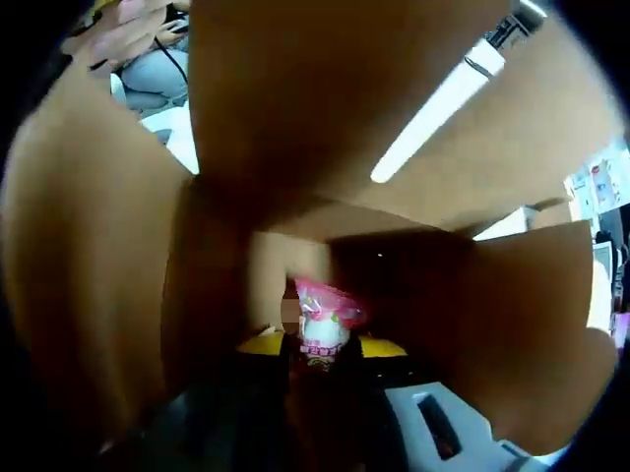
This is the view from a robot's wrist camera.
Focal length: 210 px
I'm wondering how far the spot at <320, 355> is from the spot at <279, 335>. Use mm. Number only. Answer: 24
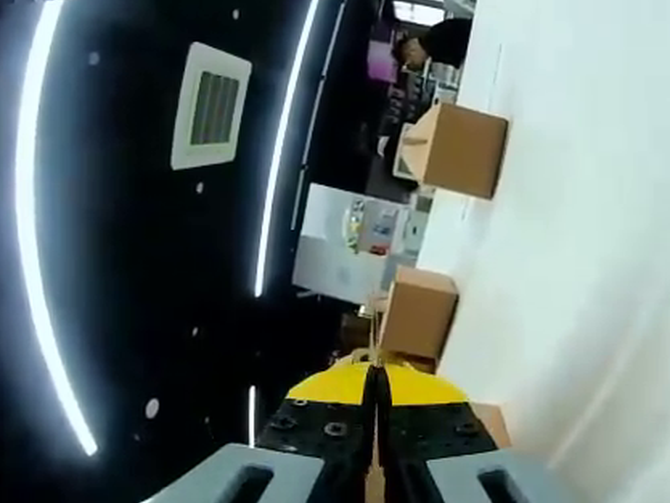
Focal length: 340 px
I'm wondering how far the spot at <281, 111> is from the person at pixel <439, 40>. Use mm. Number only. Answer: 2233
